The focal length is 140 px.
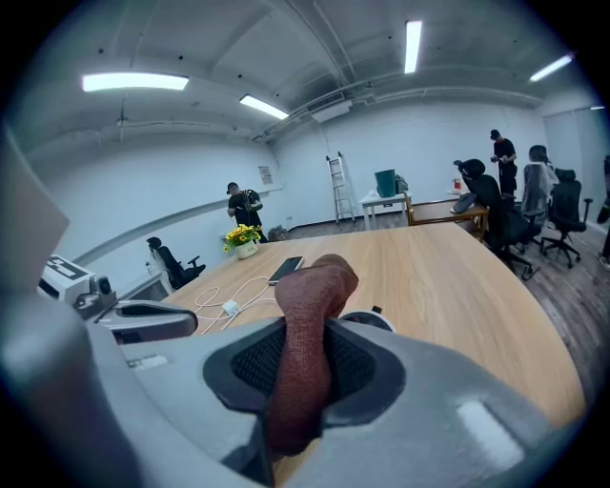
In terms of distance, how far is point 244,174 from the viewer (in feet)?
10.678

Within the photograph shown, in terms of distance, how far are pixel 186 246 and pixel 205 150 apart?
81.16 inches

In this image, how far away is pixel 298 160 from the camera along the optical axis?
3967 millimetres

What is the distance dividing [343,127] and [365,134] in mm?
621

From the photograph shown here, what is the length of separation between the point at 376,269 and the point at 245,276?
463 millimetres

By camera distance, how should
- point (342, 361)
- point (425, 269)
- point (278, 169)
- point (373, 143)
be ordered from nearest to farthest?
point (342, 361) < point (425, 269) < point (373, 143) < point (278, 169)

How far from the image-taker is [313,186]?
4085mm

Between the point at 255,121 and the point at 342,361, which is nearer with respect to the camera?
the point at 342,361

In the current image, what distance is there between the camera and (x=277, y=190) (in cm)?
429.8

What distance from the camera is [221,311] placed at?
34.9cm

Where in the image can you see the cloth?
[310,324]

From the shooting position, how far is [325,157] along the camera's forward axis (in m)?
3.618

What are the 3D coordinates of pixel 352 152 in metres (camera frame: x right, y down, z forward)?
(1.184, -2.395, 3.261)

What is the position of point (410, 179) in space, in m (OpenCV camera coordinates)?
(2.500, -1.584, 2.847)

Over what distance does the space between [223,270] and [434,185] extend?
425.7cm

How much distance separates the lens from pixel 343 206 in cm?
391.2

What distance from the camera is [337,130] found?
10.421 ft

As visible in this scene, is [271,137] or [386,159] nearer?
[386,159]
